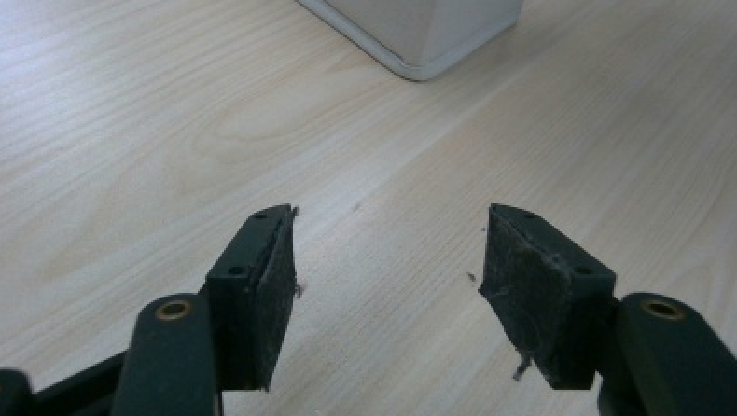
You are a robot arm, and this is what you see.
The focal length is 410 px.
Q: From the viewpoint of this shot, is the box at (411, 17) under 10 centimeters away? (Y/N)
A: N
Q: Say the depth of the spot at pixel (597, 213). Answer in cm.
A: 19.2 centimeters
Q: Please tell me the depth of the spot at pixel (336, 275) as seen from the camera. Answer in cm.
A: 16.0 centimeters
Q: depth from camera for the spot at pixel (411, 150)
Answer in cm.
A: 19.6 centimeters
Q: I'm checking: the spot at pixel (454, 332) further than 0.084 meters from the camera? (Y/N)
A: Y
